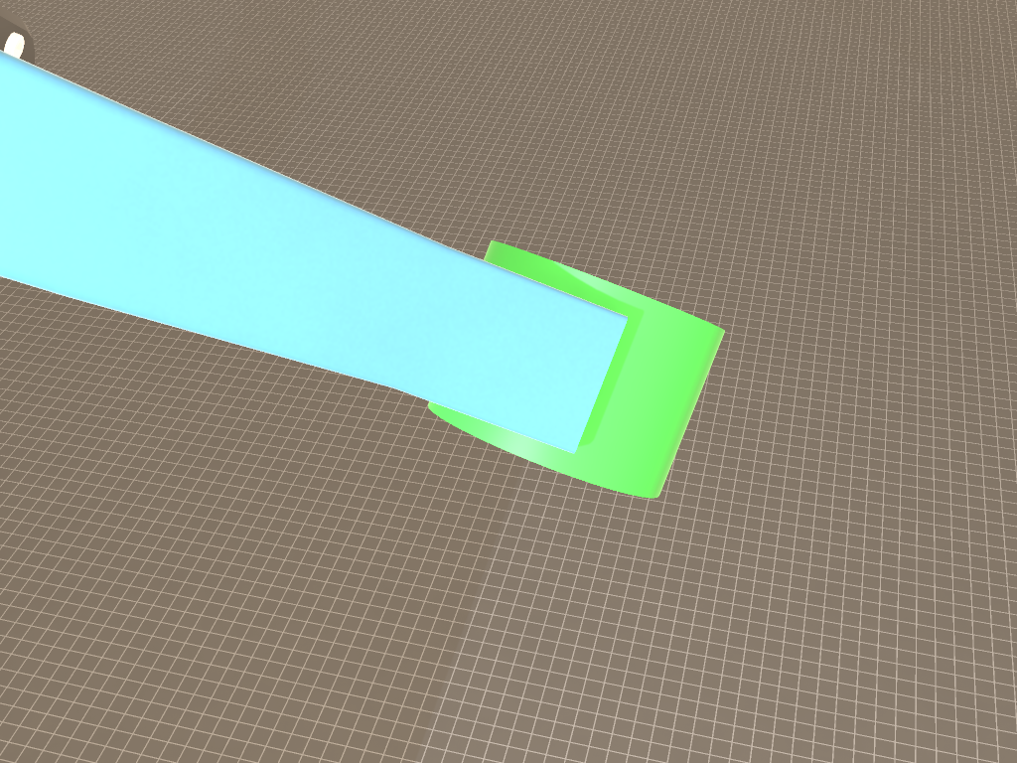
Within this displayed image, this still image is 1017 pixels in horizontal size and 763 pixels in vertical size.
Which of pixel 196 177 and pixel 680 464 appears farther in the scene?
pixel 680 464

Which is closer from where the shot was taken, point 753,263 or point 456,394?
point 456,394

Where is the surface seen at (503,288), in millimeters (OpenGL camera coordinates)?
(-1, 14, -177)

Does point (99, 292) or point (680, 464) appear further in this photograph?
point (680, 464)

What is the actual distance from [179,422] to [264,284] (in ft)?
4.869

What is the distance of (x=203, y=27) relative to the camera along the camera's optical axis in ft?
8.386

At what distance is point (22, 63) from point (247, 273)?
3.8 cm

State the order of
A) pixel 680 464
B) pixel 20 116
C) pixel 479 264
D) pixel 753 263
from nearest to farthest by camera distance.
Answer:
pixel 20 116 < pixel 479 264 < pixel 680 464 < pixel 753 263

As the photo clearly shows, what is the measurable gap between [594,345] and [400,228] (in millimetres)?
34

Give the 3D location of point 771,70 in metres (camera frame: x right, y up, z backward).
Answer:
(0.511, 0.605, -2.355)

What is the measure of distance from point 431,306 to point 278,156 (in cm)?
202.9

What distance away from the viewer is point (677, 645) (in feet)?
4.270

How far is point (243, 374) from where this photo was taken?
1.667m

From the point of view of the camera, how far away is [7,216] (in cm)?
15.0

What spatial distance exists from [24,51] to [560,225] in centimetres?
174.5

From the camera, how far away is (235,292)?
0.534 feet

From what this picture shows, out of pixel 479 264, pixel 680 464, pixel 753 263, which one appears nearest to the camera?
pixel 479 264

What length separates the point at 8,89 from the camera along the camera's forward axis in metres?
0.148

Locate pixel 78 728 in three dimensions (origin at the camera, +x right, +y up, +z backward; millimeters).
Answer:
(-438, -354, -1234)

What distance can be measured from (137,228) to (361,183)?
76.20 inches

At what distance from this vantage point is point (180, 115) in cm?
225.2

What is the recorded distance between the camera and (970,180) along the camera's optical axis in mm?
2026

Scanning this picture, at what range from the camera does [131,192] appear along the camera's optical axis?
0.153 metres
